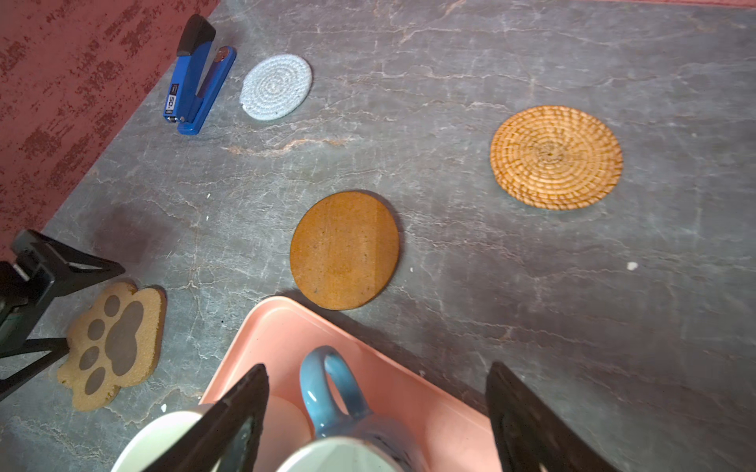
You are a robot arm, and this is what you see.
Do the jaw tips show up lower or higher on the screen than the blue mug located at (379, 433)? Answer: Higher.
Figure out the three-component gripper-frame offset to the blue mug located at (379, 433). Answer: 0.4 centimetres to the right, 5.6 centimetres down, 1.3 centimetres forward.
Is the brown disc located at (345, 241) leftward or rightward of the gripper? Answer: Left.
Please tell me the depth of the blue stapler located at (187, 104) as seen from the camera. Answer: ~35.8 centimetres.
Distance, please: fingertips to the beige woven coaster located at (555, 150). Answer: ~25.7 centimetres.
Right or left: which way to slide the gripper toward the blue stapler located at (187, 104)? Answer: Left.
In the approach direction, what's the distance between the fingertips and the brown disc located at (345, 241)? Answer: ~16.1 centimetres.
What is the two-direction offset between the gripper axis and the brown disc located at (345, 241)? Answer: 2.4 centimetres to the left, 3.7 centimetres down.
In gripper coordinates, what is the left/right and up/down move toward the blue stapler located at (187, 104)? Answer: 24.6 centimetres to the left, 6.8 centimetres up.
